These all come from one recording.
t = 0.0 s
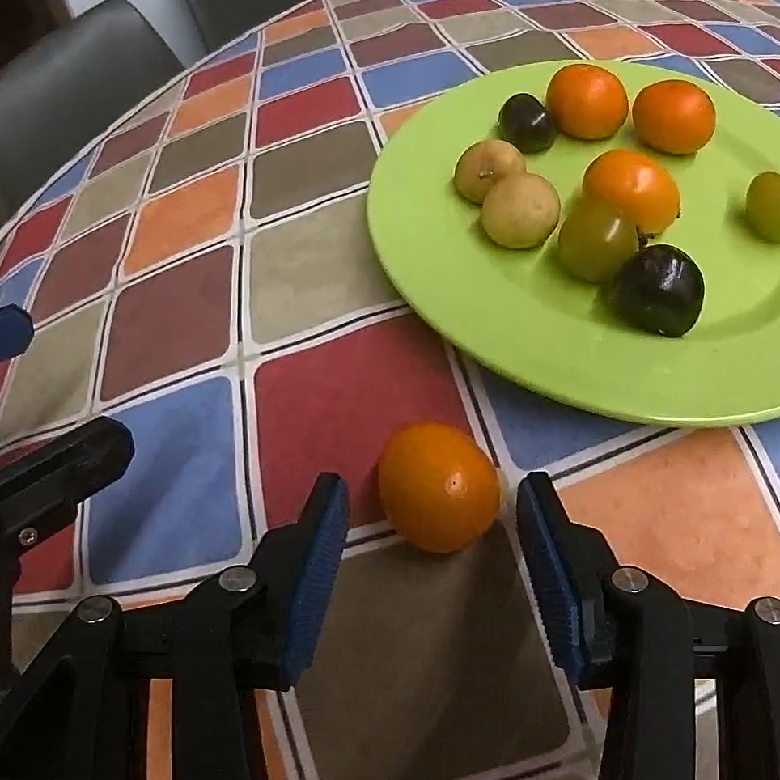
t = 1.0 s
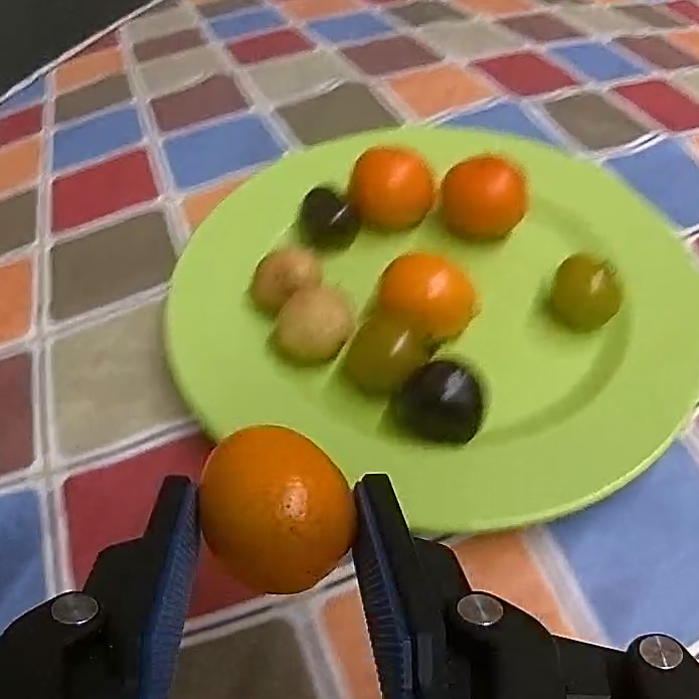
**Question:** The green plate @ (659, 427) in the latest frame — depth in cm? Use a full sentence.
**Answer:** Looking through the camera, the green plate @ (659, 427) in the latest frame is about 17.3 centimetres away.

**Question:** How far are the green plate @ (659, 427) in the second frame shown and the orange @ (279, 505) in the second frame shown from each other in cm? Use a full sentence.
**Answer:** The estimated distance from the orange @ (279, 505) in the second frame shown to the green plate @ (659, 427) in the second frame shown is 13.9 centimetres.

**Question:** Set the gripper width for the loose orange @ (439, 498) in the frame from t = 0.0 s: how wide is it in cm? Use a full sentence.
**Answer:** To fit around the loose orange @ (439, 498) in the frame from t = 0.0 s, the fingers should spread 2.9 centimetres.

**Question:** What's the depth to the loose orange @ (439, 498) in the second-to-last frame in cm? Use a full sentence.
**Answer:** The estimated depth of the loose orange @ (439, 498) in the second-to-last frame from the camera is 11.2 centimetres.

